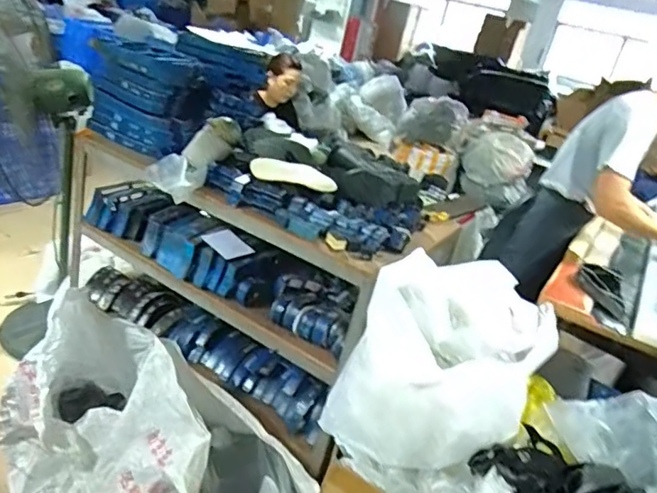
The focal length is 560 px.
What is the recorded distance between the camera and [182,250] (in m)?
1.60

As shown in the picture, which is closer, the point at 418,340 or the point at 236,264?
the point at 418,340

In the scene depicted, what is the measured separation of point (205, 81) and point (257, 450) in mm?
1109

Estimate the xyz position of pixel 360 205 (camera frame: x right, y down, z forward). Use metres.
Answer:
(0.086, -0.111, 1.514)

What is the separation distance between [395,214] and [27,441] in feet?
4.08

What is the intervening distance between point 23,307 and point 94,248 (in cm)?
41.5

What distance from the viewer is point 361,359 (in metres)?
1.23

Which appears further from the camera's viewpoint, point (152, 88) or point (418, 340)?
point (152, 88)

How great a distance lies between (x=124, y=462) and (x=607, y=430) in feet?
3.76

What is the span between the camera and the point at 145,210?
1.76 m

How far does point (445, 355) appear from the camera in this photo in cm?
133.1

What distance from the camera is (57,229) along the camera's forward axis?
2137 mm

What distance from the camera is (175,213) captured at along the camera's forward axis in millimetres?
1746

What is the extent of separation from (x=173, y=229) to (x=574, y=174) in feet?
4.06

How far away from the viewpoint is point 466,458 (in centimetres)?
115.9

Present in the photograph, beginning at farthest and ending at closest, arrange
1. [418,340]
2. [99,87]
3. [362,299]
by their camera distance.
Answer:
[99,87] → [362,299] → [418,340]

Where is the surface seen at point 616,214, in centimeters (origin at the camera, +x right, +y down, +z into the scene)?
(86.9, -9.7, 172.0)

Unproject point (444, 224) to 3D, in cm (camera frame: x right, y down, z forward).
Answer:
(36.1, -7.1, 174.9)

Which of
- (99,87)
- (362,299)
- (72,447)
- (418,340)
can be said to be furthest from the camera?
(99,87)

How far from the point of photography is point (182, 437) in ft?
4.57

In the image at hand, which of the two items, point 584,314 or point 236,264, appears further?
point 236,264

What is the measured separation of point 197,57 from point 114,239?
0.64 meters

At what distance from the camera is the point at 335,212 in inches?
56.98
